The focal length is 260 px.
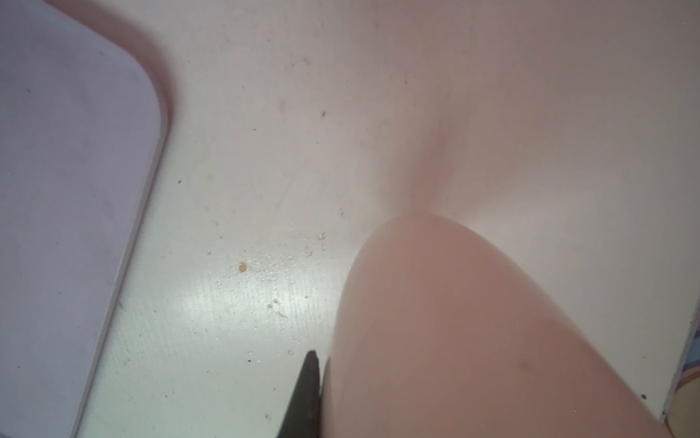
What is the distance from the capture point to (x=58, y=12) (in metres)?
0.13

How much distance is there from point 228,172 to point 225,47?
2.71 inches

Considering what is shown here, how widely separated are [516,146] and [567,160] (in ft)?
0.10

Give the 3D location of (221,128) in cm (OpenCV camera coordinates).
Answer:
(-8.2, -5.4, 15.8)

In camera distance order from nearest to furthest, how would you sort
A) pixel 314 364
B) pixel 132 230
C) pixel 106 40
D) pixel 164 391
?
1. pixel 314 364
2. pixel 106 40
3. pixel 132 230
4. pixel 164 391

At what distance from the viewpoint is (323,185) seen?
17.1 cm

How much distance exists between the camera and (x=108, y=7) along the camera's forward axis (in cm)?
13.7

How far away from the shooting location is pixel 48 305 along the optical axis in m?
0.19

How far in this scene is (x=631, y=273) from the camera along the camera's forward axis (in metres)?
0.19

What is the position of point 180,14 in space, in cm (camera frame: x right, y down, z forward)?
(-9.8, -11.1, 14.0)

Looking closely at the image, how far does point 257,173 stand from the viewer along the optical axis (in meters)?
0.17

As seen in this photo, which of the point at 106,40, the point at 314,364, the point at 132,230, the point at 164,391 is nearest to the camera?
the point at 314,364

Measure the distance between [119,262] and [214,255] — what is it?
72mm

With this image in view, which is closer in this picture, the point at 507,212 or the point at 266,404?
the point at 507,212

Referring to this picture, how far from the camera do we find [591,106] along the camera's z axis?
163 millimetres

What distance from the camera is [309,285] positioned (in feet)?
0.63

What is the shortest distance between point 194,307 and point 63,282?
0.338ft

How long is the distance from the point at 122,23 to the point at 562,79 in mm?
255

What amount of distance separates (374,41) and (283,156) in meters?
0.08

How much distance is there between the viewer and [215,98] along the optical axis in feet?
0.50

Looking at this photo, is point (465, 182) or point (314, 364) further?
point (465, 182)

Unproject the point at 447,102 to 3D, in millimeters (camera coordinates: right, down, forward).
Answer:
(57, -65, 160)

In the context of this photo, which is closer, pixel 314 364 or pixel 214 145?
pixel 314 364
